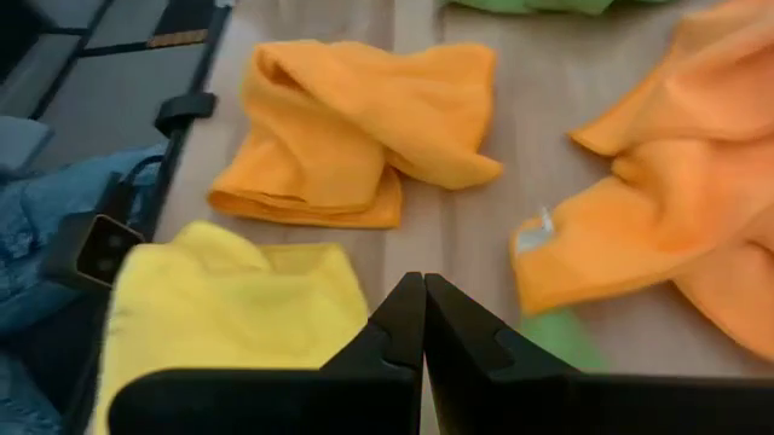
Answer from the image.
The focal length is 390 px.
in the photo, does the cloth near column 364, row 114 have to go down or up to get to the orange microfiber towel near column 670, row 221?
down
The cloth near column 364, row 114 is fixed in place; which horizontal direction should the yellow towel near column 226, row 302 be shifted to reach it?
right
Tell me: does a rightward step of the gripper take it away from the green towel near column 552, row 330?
no
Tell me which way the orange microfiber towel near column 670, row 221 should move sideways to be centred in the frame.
left
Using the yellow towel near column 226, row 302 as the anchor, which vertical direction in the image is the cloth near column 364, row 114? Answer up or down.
up
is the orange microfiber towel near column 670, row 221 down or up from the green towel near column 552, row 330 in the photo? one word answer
up
